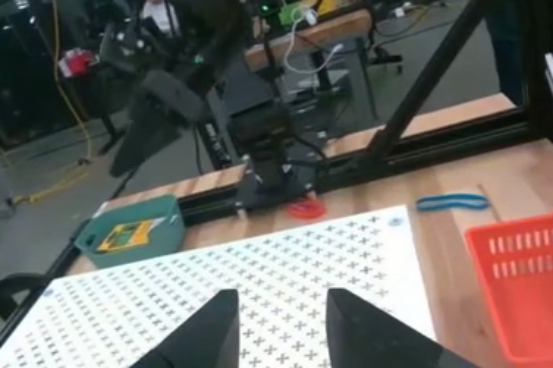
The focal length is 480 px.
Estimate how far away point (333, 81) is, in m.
3.14
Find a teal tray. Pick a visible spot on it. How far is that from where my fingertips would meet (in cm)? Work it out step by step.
Where the fingertips would meet: at (287, 307), depth ≈ 11.0 cm
Teal tray: at (160, 207), depth ≈ 73.0 cm
Forward = object depth - fingertip depth = 73.0 - 11.0 = 62.0 cm
Right of the fingertips ≈ -13.7 cm
Down from the fingertips ≈ -4.5 cm
Straight-line distance = √(forward² + right² + down²) = √(62.0² + (-13.7)² + (-4.5)²) = 63.7 cm
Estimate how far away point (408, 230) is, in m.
0.32
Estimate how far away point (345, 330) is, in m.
0.09
